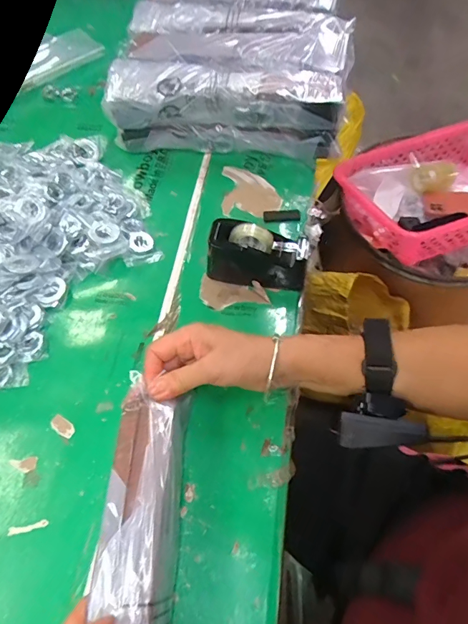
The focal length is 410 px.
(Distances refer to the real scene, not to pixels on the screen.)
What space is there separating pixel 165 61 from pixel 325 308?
45.4 centimetres

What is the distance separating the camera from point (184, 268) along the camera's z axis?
50.2cm

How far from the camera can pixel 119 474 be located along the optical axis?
0.331 meters

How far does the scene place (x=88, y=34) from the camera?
0.759 metres

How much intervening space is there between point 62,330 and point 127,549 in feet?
0.824

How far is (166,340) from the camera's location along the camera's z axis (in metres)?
0.389

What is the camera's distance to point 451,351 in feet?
1.133

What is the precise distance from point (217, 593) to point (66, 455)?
18.6 centimetres

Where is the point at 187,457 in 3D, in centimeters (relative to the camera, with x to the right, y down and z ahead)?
(-4.5, 14.0, 39.6)

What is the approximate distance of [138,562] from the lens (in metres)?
0.293

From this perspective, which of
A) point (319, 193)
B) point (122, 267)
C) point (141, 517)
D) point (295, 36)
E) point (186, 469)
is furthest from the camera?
point (319, 193)

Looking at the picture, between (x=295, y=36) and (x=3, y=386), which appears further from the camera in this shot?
(x=295, y=36)

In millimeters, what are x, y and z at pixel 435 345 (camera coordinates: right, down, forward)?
(172, 29, 353)

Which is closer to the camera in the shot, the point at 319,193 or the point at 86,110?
the point at 86,110

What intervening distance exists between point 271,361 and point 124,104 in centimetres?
38.4

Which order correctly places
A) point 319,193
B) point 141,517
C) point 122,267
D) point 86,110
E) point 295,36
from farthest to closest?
1. point 319,193
2. point 86,110
3. point 295,36
4. point 122,267
5. point 141,517

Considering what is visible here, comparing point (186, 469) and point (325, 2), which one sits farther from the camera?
point (325, 2)

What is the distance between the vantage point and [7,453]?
40.5 centimetres

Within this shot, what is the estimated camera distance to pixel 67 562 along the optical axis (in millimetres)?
362

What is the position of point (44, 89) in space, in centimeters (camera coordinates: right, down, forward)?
(-30.2, -35.6, 65.9)

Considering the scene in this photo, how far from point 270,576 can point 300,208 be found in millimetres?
409

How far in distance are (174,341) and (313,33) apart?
1.551 ft

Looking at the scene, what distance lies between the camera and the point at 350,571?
382 millimetres
